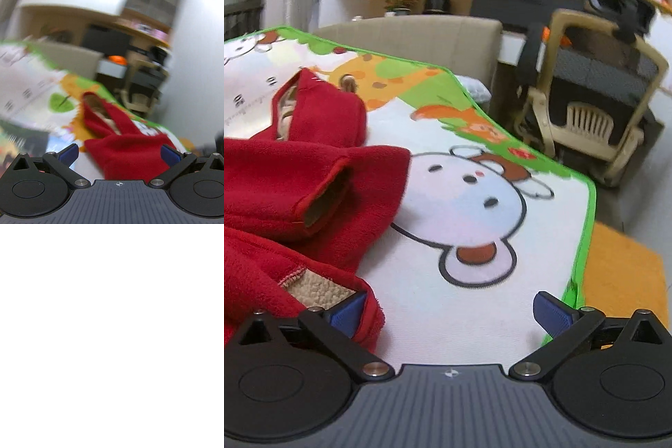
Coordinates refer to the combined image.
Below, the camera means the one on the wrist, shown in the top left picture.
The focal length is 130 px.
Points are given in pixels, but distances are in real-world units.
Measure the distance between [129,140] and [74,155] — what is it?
0.22 metres

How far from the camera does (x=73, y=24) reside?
1.59 meters

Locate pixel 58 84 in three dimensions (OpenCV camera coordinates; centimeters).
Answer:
(-26.7, -13.9, 59.4)

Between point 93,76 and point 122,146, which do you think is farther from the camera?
point 93,76

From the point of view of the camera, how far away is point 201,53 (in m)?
1.04

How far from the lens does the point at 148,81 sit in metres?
1.24

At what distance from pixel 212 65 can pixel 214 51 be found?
165 mm

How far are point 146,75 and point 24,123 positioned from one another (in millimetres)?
1124

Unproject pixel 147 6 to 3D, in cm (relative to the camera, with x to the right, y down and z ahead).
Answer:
(53.4, -167.4, 146.7)

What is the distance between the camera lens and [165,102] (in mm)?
1636

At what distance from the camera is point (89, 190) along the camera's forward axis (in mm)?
53

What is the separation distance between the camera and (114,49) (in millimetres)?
1692

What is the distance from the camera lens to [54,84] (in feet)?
1.85

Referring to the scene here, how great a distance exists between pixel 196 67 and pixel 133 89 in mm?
758

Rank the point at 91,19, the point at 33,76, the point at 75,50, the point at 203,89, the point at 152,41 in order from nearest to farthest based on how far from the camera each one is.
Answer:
1. the point at 33,76
2. the point at 203,89
3. the point at 75,50
4. the point at 91,19
5. the point at 152,41

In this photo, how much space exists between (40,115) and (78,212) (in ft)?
1.40

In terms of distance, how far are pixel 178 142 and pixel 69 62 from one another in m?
1.34

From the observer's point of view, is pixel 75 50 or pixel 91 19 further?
pixel 91 19

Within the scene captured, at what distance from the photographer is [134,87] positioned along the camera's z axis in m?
1.23

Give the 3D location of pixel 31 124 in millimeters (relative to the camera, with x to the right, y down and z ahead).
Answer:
(-236, 36, 324)

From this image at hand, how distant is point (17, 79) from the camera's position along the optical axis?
1.186ft

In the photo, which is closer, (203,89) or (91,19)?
(203,89)

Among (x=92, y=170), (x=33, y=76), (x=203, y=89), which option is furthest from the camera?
(x=203, y=89)
